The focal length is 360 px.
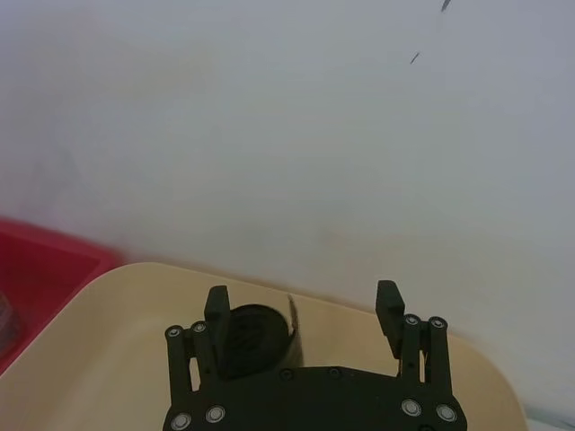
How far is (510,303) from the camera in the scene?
0.27 m

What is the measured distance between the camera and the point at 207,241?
31.5 centimetres

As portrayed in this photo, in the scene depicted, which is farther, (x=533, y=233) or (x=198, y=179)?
(x=198, y=179)

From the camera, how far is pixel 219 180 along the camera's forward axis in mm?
269

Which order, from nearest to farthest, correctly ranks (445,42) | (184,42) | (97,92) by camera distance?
(445,42) < (184,42) < (97,92)

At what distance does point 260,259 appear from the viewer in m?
0.31

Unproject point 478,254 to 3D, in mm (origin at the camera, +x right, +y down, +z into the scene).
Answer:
(137, 27, 249)

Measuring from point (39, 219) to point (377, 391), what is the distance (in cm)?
38.0

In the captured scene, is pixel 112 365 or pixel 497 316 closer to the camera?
pixel 497 316

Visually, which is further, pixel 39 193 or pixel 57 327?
pixel 39 193

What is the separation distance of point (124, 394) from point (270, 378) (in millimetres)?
256

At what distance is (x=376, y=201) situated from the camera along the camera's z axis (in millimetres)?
244

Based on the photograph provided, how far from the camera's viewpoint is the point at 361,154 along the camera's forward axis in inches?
8.88

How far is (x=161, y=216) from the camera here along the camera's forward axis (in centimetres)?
31.1

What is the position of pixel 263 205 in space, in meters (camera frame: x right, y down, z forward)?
(-0.017, -0.008, 0.273)

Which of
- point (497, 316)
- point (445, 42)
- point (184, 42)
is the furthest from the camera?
point (497, 316)

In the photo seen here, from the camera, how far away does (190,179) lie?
275mm

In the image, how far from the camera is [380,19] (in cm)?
17.7

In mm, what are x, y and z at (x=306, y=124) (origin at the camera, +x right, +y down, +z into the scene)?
(14, -58, 223)

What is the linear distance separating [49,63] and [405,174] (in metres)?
0.25

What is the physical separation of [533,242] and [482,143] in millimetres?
85

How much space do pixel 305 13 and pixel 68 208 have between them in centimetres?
28.5

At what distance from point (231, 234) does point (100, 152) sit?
0.12 meters
